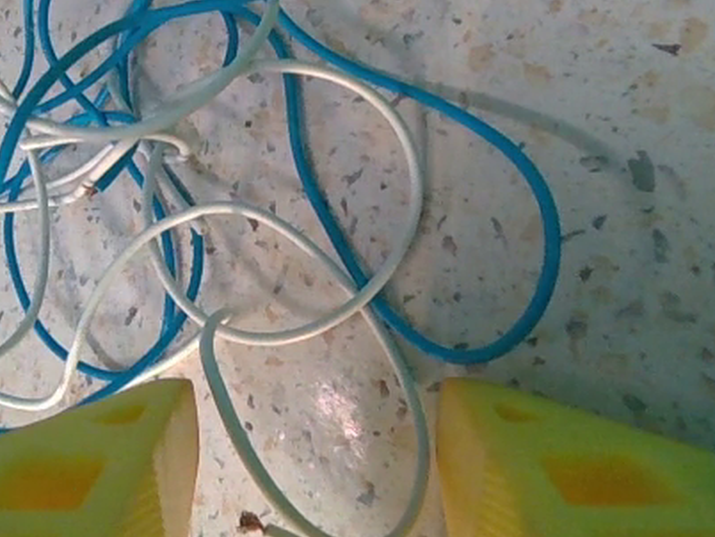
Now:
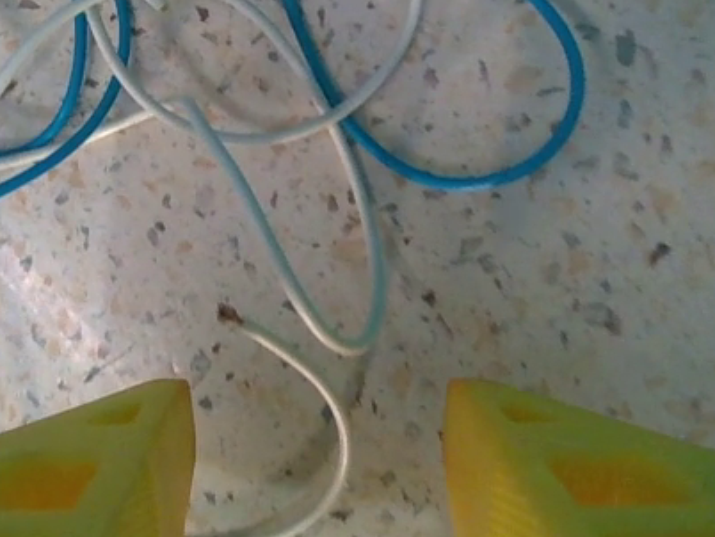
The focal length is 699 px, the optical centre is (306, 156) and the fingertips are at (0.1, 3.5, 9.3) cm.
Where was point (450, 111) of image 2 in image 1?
[475, 275]
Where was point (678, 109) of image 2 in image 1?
out of view
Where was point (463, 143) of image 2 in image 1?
[493, 308]
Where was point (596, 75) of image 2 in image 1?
[617, 208]
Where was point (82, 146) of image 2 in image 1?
[184, 358]
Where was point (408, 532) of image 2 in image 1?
out of view
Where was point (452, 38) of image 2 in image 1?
[461, 201]
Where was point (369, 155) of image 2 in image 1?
[404, 335]
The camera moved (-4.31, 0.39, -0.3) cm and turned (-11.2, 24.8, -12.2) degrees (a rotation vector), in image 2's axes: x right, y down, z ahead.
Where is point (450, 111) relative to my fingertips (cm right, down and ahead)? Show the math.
In image 1: (475, 275)
Lens distortion: small
With the camera's turn undone = (475, 275) rotated by (11.2, -24.8, 12.2) degrees = (155, 136)
Disparity in x = 155 − 450 = -295 px
Pixels from centre = 155 − 306 = -151 px
Depth = (focal length × move right − pixels from centre × move ahead) ÷ disparity = (699 × (-4.31) − (-151) × (-0.3)) ÷ (-295) = (-3012.69 − 45.3) ÷ (-295) = -3057.99 ÷ (-295) = 10.4 cm
Right of the camera = (x − centre x) × depth ÷ focal length = (450 − 306) × 10.4 ÷ 699 = 2.1 cm
Down from the camera = (y − centre y) × depth ÷ focal length = (111 − 156) × 10.4 ÷ 699 = -0.7 cm
Offset = (right, down, depth) − fingertips = (2.1, -0.7, 10.4) − (0.1, 3.5, 9.3) = (2.0, -4.2, 1.1) cm
Between the fingers? no
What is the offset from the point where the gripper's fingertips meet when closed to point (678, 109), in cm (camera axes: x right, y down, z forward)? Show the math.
In image 1: out of view, so can't triangulate
Depth by eye ≈ 9.8 cm
Right of the camera = (x − centre x) × depth ÷ focal length = (678 − 306) × 9.8 ÷ 699 = 5.2 cm
Down from the camera = (y − centre y) × depth ÷ focal length = (109 − 156) × 9.8 ÷ 699 = -0.7 cm
Offset = (right, down, depth) − fingertips = (5.2, -0.7, 9.8) − (0.1, 3.5, 9.3) = (5.1, -4.2, 0.5) cm
Between the fingers? no
